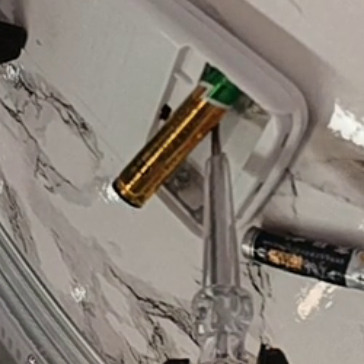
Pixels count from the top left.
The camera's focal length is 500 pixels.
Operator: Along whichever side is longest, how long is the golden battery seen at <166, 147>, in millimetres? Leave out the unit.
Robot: 42
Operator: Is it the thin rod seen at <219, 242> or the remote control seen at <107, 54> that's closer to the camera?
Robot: thin rod
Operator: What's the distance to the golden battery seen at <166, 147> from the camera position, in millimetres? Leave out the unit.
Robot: 128
